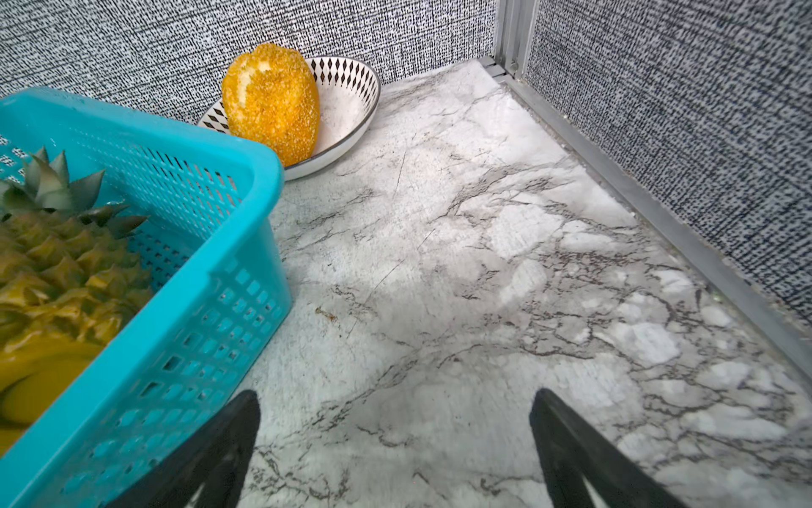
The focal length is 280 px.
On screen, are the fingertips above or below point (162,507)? Above
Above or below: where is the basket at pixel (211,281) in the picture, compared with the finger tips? Above
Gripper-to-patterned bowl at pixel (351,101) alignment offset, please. 2.1 inches left, 3.2 inches up
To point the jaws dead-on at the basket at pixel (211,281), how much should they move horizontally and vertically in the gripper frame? 2.6 inches left, 1.3 inches up
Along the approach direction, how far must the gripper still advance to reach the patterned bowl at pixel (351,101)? About 11.9 inches
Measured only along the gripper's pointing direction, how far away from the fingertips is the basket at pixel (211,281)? About 0.9 inches
